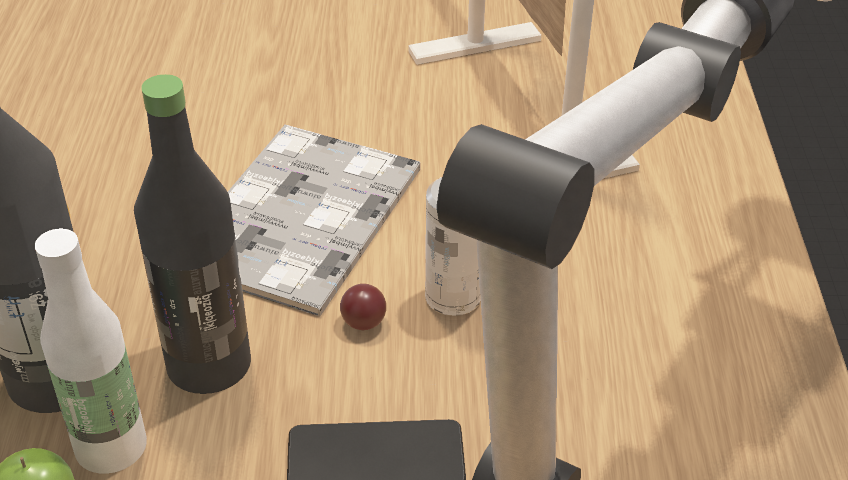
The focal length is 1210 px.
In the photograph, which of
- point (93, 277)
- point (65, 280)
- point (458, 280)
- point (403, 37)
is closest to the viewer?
point (65, 280)

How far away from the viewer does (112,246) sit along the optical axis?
3.944ft

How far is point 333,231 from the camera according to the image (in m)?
1.20

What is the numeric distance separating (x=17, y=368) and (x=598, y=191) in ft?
1.98

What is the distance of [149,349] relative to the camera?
1.10 m

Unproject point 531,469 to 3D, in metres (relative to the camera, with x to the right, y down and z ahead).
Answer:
(0.069, 0.147, 0.776)

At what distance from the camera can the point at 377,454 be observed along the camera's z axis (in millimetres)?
1006

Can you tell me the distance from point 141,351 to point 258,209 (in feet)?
0.67

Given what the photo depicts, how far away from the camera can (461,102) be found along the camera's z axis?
54.47 inches

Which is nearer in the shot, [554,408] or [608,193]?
[554,408]

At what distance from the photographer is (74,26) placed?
58.84 inches

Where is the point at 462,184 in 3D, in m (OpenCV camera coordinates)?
(0.019, -0.027, 0.583)

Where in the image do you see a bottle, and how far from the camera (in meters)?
[189,252], 0.950 meters

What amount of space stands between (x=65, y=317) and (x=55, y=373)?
2.27 inches

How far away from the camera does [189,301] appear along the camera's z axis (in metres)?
0.98

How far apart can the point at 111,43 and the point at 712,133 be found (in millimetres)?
719

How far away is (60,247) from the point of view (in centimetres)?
86.2

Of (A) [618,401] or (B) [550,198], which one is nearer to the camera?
(B) [550,198]
